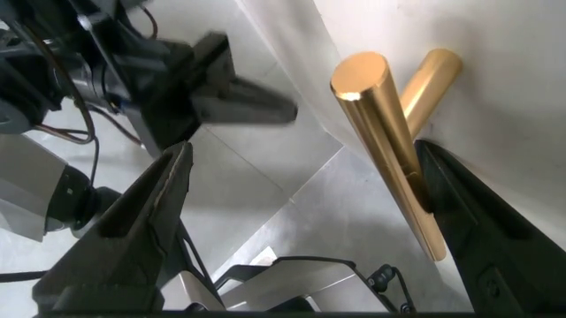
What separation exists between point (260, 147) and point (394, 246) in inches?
15.79

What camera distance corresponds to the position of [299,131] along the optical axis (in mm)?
762

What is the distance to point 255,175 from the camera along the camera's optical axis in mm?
778

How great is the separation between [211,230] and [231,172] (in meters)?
0.20

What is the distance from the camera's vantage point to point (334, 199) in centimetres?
83.1

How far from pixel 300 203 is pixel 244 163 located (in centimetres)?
24.5

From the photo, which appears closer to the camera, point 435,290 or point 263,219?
point 435,290

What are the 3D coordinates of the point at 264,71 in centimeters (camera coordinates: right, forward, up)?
(-3.6, 61.2, 18.2)

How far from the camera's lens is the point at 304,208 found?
0.87 m

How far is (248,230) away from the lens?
2.966 ft

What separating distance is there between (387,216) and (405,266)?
4.80 inches

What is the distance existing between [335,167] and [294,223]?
0.21 m

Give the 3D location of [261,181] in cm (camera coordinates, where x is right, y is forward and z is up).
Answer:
(-5.7, 80.3, -6.6)

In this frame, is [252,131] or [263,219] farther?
[263,219]

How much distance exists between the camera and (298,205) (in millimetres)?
887

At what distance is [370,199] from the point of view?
0.78m

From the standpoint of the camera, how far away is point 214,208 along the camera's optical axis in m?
0.78

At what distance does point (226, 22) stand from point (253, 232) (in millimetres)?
628

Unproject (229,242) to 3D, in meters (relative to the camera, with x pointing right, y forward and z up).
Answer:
(-0.161, 0.893, -0.261)

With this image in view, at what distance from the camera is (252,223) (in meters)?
0.90
